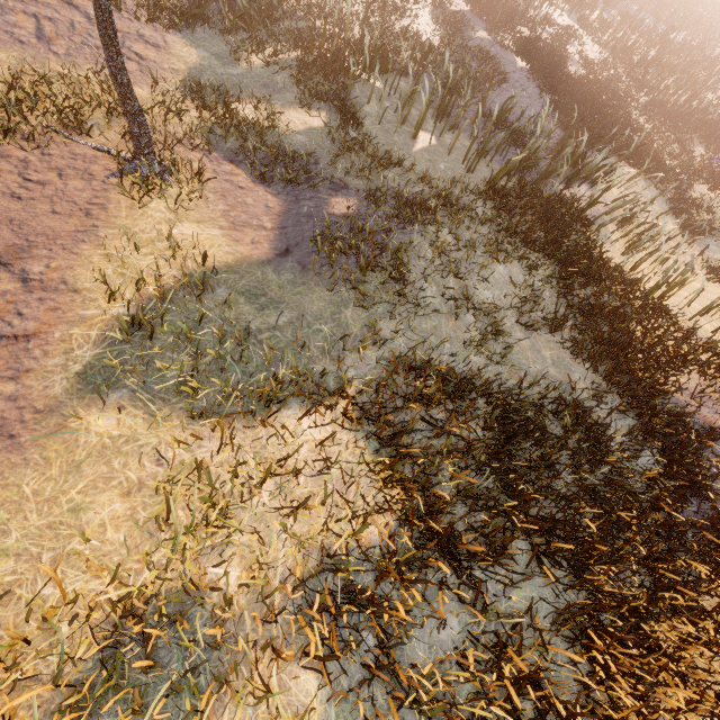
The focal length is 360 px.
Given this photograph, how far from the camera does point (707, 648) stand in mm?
4957

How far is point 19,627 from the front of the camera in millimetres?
2451

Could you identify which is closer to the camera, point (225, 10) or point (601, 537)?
point (601, 537)

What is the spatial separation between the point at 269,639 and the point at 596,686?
3472 mm

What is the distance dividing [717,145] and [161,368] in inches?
1107

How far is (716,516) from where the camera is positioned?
593cm

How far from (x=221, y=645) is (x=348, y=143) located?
331 inches

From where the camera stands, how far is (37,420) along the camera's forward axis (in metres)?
3.26

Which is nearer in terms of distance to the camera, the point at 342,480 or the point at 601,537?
the point at 342,480

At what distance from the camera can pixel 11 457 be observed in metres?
3.04

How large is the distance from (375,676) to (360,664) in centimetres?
16

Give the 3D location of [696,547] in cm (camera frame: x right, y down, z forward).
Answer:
(508, 283, 543)

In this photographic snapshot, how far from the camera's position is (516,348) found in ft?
21.6

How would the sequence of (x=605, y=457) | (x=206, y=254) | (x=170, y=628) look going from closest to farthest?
(x=170, y=628) < (x=206, y=254) < (x=605, y=457)

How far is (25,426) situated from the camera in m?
3.20

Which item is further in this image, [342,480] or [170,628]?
[342,480]

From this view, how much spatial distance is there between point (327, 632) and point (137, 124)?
6.92 m

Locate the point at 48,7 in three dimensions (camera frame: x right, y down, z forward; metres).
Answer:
(-6.17, -6.99, 7.14)

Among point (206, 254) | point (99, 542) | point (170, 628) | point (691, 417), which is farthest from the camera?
point (691, 417)

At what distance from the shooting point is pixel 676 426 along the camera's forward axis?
617 cm

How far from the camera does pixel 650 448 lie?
5.83 metres

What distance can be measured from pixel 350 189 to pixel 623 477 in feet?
23.2

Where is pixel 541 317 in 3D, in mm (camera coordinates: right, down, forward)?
(3752, -871, 7434)
